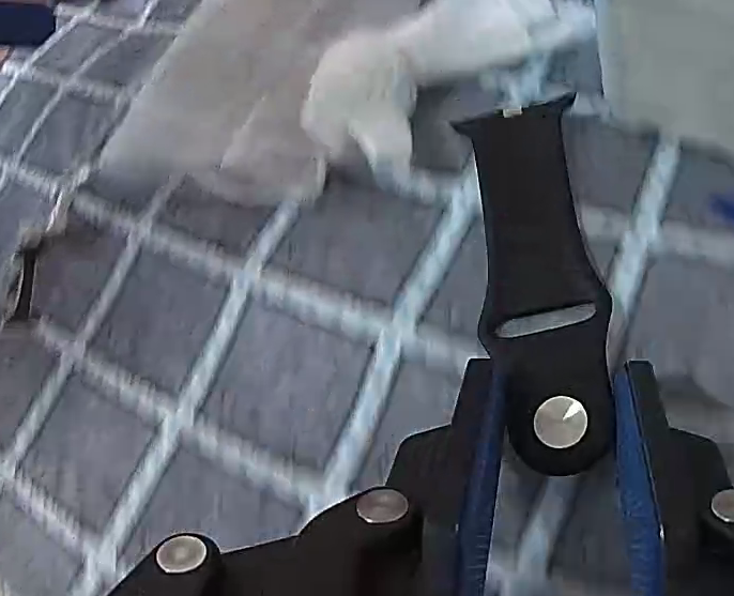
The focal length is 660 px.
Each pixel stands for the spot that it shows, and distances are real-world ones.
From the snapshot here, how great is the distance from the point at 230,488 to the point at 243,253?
59 millimetres

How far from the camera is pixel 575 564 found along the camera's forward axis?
0.367 ft

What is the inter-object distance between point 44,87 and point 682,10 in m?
0.237

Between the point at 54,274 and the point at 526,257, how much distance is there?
140mm

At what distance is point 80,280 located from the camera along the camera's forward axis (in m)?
0.182

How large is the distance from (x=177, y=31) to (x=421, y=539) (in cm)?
21.5

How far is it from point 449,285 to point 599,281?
0.108 feet

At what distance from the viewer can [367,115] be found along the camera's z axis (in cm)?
16.0

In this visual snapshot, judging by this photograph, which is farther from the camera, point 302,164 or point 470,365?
point 302,164

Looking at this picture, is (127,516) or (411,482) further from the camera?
(127,516)

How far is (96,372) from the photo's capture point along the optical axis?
0.544 feet

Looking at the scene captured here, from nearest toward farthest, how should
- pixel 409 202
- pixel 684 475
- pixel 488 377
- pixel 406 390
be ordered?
pixel 684 475, pixel 488 377, pixel 406 390, pixel 409 202

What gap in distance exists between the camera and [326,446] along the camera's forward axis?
0.139 metres

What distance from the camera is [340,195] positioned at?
167mm

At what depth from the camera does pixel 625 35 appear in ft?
0.421

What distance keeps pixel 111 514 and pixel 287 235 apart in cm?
8.2

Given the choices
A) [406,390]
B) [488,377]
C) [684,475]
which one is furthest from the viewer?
[406,390]

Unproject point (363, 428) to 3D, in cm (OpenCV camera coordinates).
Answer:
(-0.2, 2.7, 13.8)

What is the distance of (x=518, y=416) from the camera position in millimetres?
122

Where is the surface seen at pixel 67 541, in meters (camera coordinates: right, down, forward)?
(-0.077, 0.060, 0.143)

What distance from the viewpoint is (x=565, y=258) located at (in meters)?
0.137

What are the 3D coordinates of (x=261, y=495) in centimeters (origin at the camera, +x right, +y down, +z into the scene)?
(-2.4, 4.2, 13.8)
